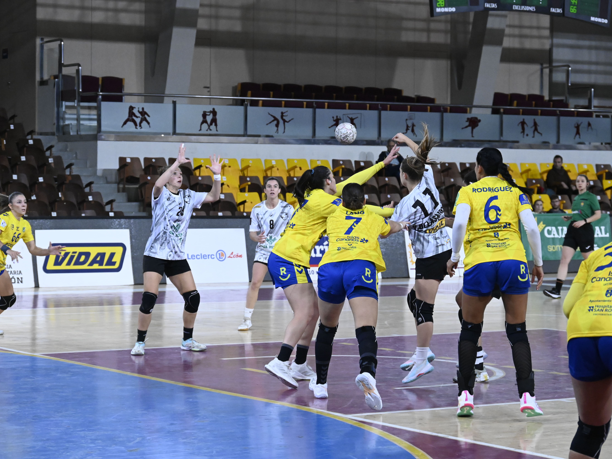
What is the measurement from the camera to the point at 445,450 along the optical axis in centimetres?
537

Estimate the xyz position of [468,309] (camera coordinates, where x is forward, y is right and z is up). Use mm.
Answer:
(6500, 1284, -633)

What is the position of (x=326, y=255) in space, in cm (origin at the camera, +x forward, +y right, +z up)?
(684, 17, -22)

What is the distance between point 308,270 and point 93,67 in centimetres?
2150

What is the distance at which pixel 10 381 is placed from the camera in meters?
7.73

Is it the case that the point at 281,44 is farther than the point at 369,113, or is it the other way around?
the point at 281,44

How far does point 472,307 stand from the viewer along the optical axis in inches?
255

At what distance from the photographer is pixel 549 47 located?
1323 inches

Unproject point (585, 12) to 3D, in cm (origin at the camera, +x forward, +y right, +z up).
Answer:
(2265, 770, 598)

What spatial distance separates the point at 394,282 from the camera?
19.1m

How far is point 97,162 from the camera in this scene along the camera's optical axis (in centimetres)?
2209

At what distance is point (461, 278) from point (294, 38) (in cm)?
1290

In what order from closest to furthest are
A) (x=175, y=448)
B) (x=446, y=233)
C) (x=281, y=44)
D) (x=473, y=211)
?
(x=175, y=448) < (x=473, y=211) < (x=446, y=233) < (x=281, y=44)

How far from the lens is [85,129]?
22579 millimetres

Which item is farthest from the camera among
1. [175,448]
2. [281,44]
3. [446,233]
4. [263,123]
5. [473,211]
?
[281,44]

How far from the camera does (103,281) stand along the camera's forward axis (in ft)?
57.2

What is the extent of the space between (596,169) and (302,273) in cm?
2148

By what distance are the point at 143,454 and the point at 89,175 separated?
17.7m

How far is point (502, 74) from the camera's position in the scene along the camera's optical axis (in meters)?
32.8

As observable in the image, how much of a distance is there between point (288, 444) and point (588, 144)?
80.1ft

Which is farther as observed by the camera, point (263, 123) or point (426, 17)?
point (426, 17)

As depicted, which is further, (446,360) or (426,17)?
(426,17)

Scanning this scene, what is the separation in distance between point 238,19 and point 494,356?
875 inches
